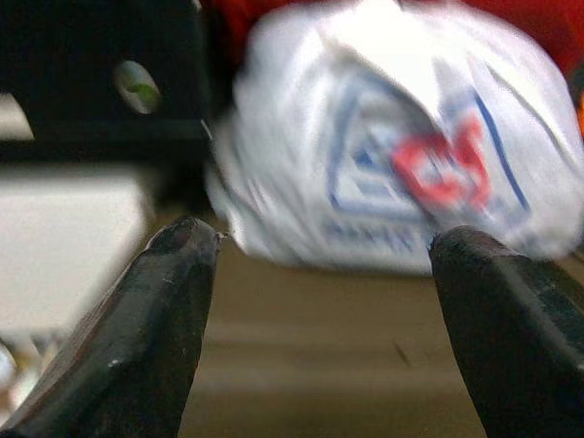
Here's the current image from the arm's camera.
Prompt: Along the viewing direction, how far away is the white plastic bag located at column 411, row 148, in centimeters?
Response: 26.8 cm

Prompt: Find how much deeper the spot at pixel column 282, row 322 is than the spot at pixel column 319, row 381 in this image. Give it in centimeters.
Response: 3.8 cm

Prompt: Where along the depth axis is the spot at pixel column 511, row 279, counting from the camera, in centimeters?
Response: 6.9 cm

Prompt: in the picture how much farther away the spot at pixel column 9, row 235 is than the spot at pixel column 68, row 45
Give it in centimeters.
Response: 7.9 cm

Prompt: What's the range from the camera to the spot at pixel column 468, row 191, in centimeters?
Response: 26.6 cm

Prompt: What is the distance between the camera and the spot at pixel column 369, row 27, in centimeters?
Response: 26.8 cm

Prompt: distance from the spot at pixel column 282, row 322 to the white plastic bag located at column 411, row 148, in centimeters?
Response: 14.2 cm

